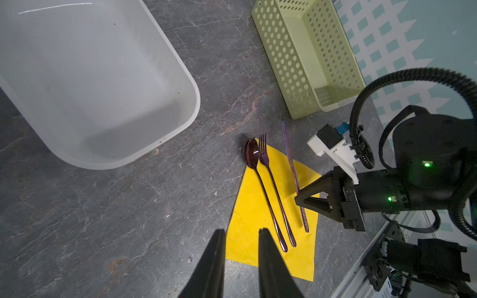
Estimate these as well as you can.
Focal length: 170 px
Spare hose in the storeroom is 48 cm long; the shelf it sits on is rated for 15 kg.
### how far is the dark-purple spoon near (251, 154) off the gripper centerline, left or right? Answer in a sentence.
The side offset from the fingertips to the dark-purple spoon near (251, 154) works out to 2.2 cm to the right.

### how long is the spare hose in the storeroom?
The spare hose is 48 cm long.

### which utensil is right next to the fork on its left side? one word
Spoon

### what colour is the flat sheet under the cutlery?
The sheet is yellow.

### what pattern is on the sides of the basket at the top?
Rows of small holes

